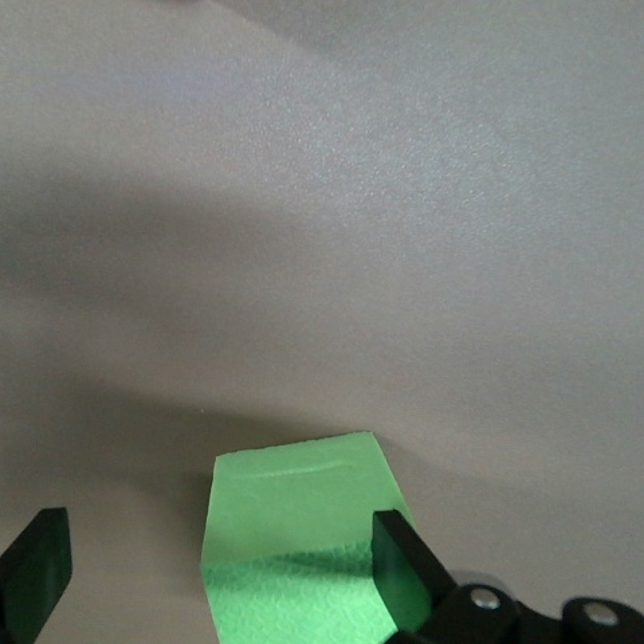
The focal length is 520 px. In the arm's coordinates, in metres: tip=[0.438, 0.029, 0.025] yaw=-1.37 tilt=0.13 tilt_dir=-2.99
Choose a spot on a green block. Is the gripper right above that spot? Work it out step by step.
Green block: pixel (286, 556)
Where the gripper would land: (224, 513)
Gap right in the picture ≈ 0.018 m
Gap up in the picture ≈ 0.005 m, ignoring height (the point only appears below the landing spot because of the viewpoint)
Picture right, in the arm's axes = (cos(yaw), sin(yaw)) = (cos(-1.37), sin(-1.37)) = (0.199, -0.980)
Picture up, in the arm's axes = (-sin(yaw), cos(yaw)) = (0.980, 0.199)
Move = gap right × picture right + gap up × picture up = 0.018 × (0.199, -0.980) + 0.005 × (0.980, 0.199) = (0.008, -0.017) m
Goal = tip + move = (0.438, 0.029) + (0.008, -0.017) = (0.446, 0.012) m
Length of the move = √(0.008² + (-0.017)²) = 0.019 m
Lined up (within 0.02 m)? 0.019 < 0.02, so yes
